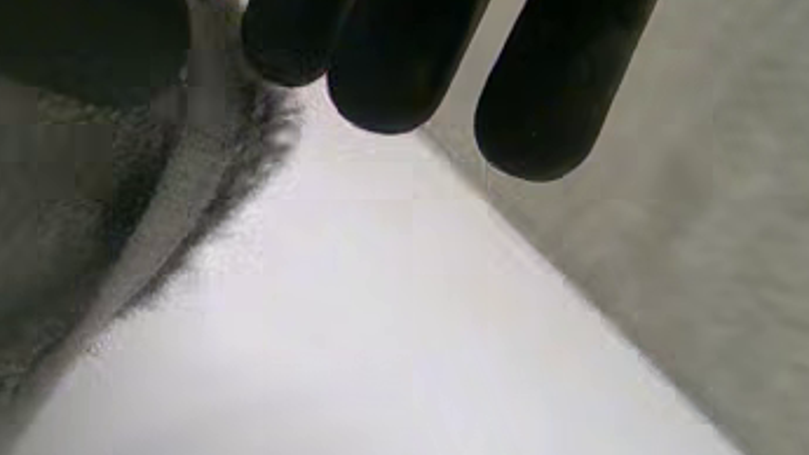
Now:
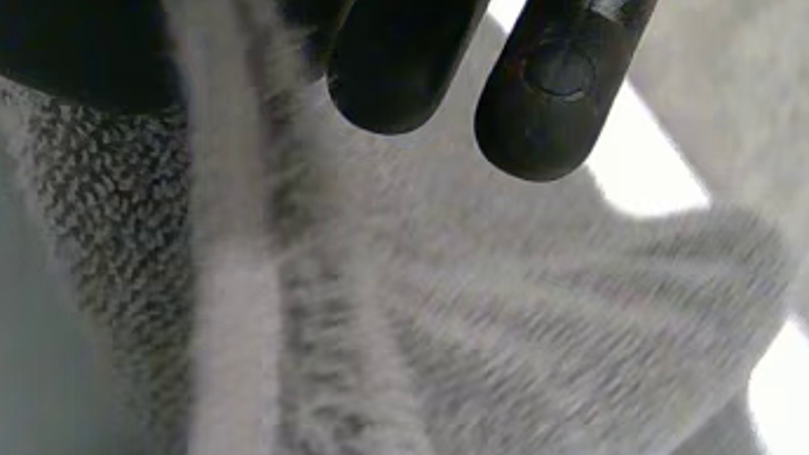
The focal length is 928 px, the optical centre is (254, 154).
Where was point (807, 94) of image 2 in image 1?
[747, 295]
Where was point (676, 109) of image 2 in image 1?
[637, 319]
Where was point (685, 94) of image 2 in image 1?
[642, 306]
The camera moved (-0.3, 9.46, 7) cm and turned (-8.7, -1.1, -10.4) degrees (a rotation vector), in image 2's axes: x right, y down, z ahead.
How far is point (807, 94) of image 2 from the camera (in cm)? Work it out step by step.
In image 1: (747, 295)
Lens distortion: small
Corrected for the turn = (747, 295) rotated by (8.7, 1.1, 10.4) degrees = (740, 242)
Parallax in y = 242 − 94 = 148 px
Pixels from centre = 242 − 154 = 88 px
Depth = (focal length × move down − pixels from centre × move ahead) / parallax = (928 × 9.46 − 88 × 7) / 148 = (8778.88 − 616) / 148 = 8162.88 / 148 = 55.2 cm
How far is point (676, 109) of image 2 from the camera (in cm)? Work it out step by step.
In image 1: (637, 319)
Lens distortion: small
Corrected for the turn = (637, 319) rotated by (8.7, 1.1, 10.4) degrees = (627, 245)
Parallax in y = 245 − 109 = 136 px
Pixels from centre = 245 − 154 = 91 px
Depth = (focal length × move down − pixels from centre × move ahead) / parallax = (928 × 9.46 − 91 × 7) / 136 = (8778.88 − 637) / 136 = 8141.88 / 136 = 59.9 cm
